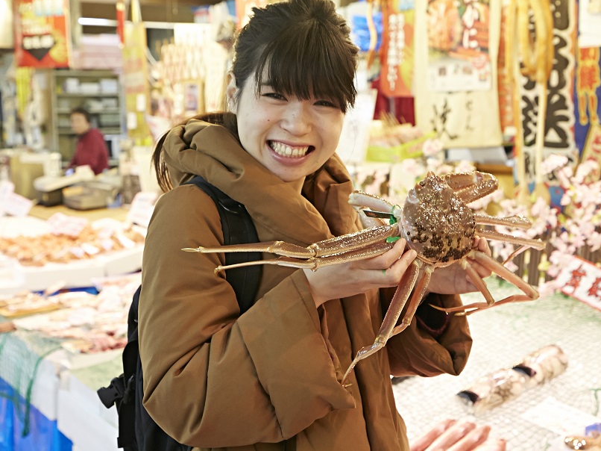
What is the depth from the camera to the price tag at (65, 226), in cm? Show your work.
Opposite edges: (47, 220), (84, 229)
Real size across the line of sight ≈ 23.1 cm
Apparent size = √((84 - 47)² + (229 - 220)²) = 38 px
Focal length ≈ 640 px
Depth = focal length · real size / apparent size = 640 · 23.1 / 38 = 389.1 cm
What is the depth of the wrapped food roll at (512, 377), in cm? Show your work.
Opposite edges: (464, 405), (565, 354)
Real size across the line of sight ≈ 35.6 cm
Apparent size = √((565 - 464)² + (405 - 354)²) = 113 px
Depth = focal length · real size / apparent size = 640 · 35.6 / 113 = 201.6 cm
